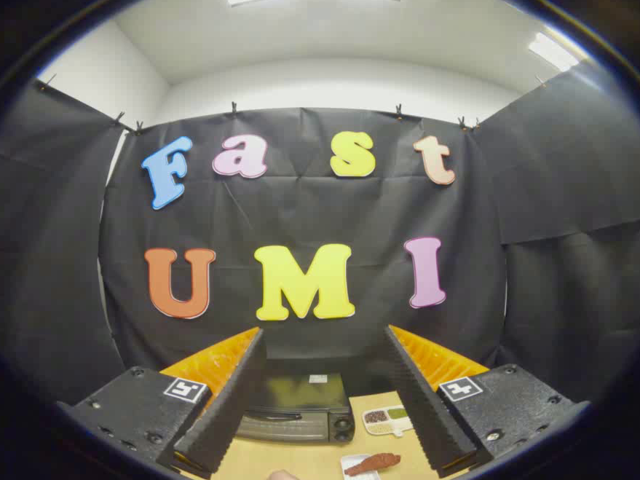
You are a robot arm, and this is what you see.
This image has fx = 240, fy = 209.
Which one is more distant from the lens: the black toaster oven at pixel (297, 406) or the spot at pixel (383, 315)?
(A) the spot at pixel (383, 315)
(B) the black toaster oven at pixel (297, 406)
A
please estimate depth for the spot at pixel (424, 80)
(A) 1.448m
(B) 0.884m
A
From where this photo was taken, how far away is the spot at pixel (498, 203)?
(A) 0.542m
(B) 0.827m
B
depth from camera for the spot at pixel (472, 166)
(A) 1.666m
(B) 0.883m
B
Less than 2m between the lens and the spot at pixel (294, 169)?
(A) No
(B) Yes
B
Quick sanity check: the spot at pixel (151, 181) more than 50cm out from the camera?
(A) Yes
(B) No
A
